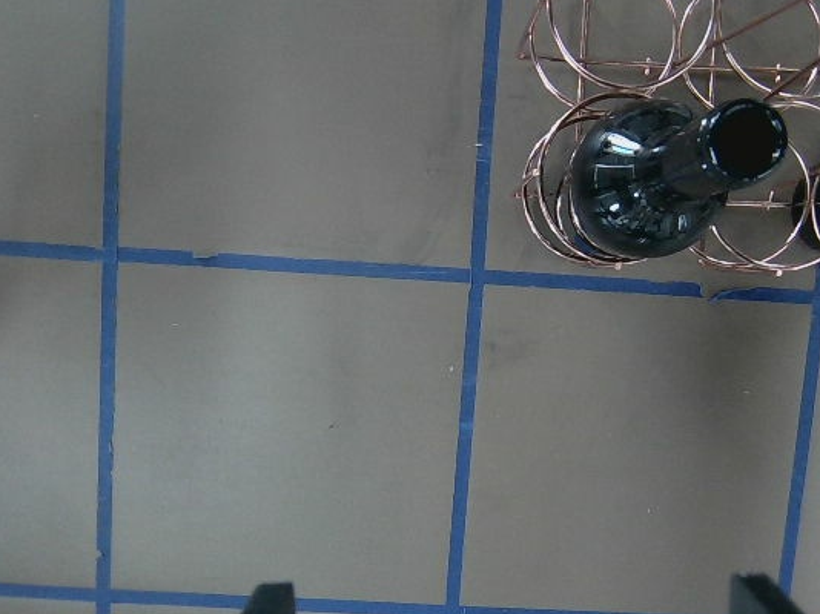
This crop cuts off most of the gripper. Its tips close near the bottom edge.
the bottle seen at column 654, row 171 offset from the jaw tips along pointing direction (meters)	0.13
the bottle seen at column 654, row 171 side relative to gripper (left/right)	right
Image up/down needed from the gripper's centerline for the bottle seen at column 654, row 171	up
